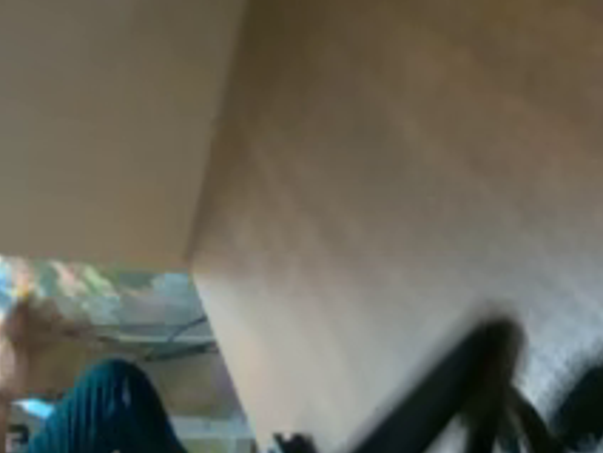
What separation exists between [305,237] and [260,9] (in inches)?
9.76

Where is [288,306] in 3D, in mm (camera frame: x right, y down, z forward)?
(-9, 57, 654)

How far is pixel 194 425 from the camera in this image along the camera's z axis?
2848 mm

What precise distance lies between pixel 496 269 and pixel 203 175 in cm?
51.3

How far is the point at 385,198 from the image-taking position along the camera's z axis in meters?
0.54

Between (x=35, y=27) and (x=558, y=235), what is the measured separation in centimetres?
55.5

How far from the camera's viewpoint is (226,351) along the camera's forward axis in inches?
30.45

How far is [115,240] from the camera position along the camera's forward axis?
905 millimetres

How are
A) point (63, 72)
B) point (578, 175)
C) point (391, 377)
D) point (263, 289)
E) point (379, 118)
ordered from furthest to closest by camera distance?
point (63, 72)
point (263, 289)
point (379, 118)
point (391, 377)
point (578, 175)

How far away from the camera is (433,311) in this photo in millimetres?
469

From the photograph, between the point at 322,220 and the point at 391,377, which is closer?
the point at 391,377

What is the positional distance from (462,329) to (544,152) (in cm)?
9.6

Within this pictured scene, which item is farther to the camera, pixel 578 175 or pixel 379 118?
pixel 379 118

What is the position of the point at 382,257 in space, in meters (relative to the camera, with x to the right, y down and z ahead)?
(0.046, 0.018, 0.531)

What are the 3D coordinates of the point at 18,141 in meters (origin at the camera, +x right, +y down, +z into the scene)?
(-0.255, -0.076, 0.833)

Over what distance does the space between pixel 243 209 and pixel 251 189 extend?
0.03m

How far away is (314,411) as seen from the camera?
1.940 ft

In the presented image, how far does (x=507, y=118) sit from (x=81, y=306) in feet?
7.88

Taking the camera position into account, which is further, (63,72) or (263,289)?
(63,72)

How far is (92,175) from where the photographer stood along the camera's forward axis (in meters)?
0.87

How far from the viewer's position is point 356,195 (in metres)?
0.57

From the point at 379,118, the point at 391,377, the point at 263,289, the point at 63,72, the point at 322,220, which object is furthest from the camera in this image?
the point at 63,72

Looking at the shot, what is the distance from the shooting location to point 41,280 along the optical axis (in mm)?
2677
